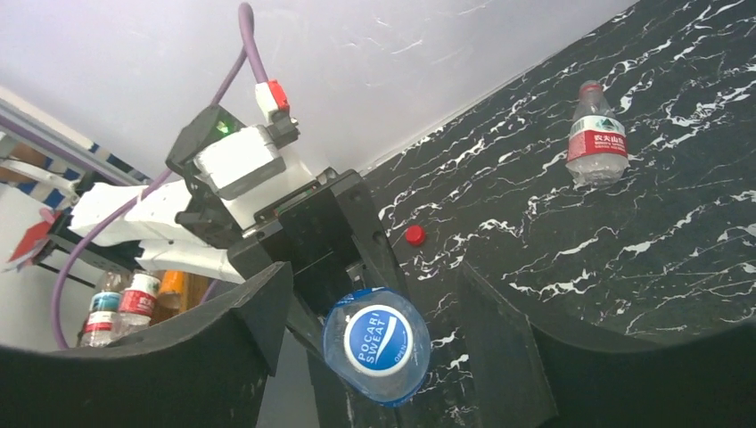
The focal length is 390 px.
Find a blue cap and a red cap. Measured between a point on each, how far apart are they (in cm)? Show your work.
Blue cap: pixel (379, 332), depth: about 16.2 cm
Red cap: pixel (415, 234), depth: about 63.6 cm
Offset across the image: about 6.4 cm
Depth offset = 63.6 - 16.2 = 47.4 cm
Total distance = sqrt(offset across the image^2 + depth offset^2) = sqrt(6.4^2 + 47.4^2) = 47.8 cm
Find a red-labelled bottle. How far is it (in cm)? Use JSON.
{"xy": [596, 152], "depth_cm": 50.6}
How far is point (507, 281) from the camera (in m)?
0.531
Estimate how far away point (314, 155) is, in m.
0.813
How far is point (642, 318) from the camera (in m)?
0.430
